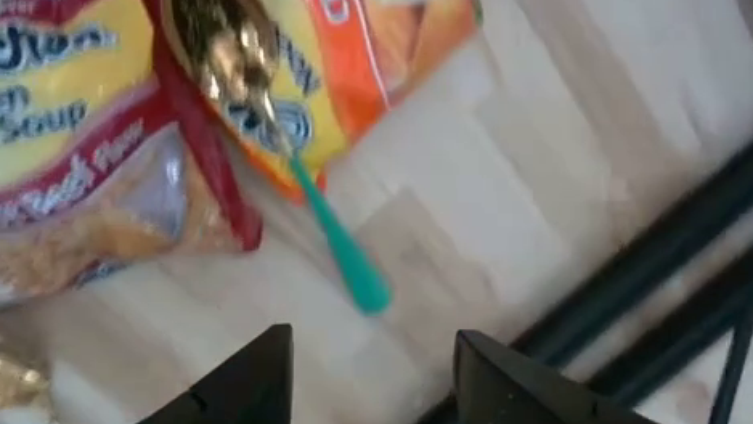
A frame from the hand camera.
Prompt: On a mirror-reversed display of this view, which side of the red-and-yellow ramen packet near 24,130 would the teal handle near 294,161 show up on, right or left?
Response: left

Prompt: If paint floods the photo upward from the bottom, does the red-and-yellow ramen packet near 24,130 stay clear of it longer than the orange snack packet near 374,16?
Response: no

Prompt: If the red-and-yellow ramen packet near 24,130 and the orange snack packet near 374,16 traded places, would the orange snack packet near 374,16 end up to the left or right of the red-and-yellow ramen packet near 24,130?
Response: left

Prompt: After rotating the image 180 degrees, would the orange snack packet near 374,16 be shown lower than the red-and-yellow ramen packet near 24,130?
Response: yes

